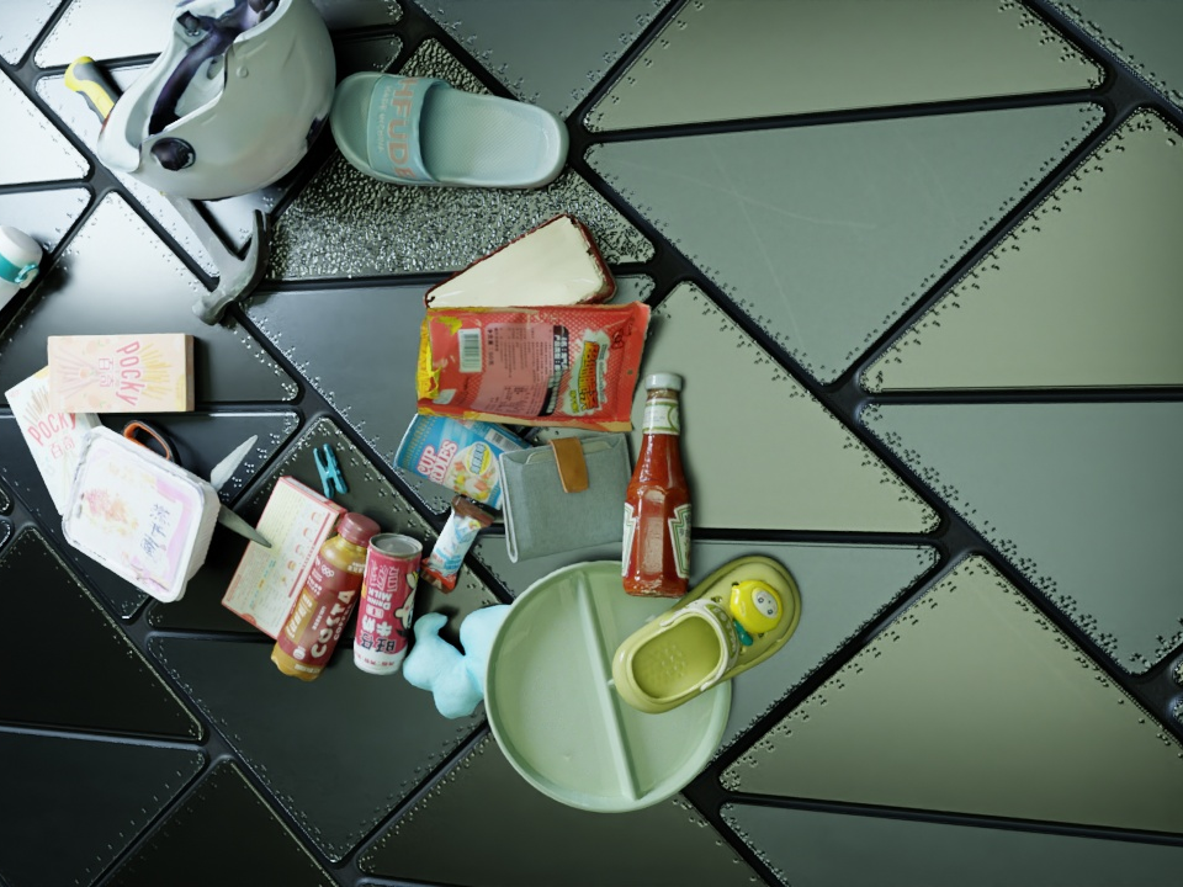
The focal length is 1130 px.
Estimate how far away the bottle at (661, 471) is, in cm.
103.6
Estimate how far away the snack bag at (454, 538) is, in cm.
111.9
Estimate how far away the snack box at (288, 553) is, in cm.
118.8
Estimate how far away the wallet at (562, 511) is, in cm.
104.6
